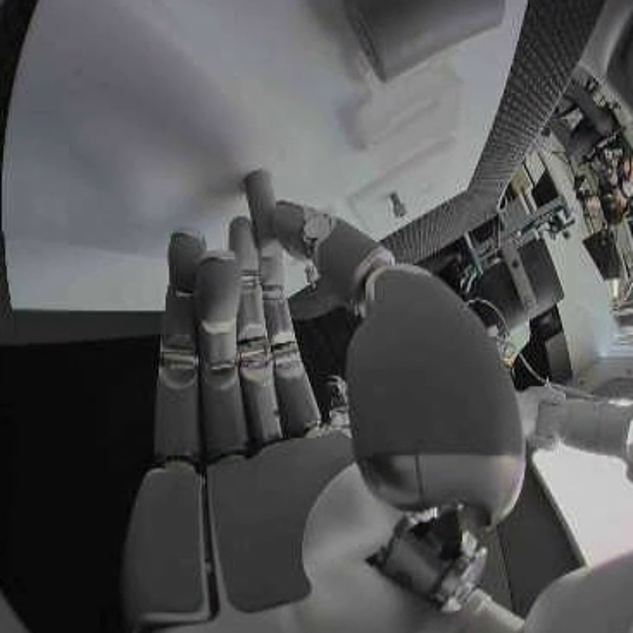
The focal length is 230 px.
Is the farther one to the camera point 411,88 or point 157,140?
point 411,88

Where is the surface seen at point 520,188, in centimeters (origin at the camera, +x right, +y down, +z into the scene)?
(113.3, -55.5, 90.5)

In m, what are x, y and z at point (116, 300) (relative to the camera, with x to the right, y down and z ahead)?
(-0.193, -0.009, 0.175)

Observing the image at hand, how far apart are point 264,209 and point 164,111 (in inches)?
2.45

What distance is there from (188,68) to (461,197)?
39.2 centimetres

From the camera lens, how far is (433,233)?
0.45 meters

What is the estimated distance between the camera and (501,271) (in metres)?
0.99

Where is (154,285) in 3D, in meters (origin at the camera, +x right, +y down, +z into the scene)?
(-0.152, -0.021, 0.186)

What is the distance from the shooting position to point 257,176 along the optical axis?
0.12m

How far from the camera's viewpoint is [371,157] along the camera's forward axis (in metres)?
0.16

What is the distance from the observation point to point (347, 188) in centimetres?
18.4

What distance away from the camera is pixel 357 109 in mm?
112

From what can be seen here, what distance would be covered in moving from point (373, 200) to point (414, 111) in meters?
0.10

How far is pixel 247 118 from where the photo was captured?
0.304 feet

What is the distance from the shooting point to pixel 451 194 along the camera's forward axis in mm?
279

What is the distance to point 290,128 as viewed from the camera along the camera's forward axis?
11.0 centimetres

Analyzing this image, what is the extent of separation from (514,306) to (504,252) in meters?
0.23

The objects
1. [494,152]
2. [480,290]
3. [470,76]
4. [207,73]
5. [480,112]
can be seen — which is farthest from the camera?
[480,290]

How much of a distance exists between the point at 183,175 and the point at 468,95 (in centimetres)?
19.5

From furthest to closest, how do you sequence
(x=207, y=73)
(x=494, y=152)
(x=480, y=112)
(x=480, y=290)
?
(x=480, y=290) → (x=494, y=152) → (x=480, y=112) → (x=207, y=73)

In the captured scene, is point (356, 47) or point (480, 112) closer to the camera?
point (356, 47)

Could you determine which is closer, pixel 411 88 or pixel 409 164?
pixel 411 88

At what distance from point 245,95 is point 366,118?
0.08 metres
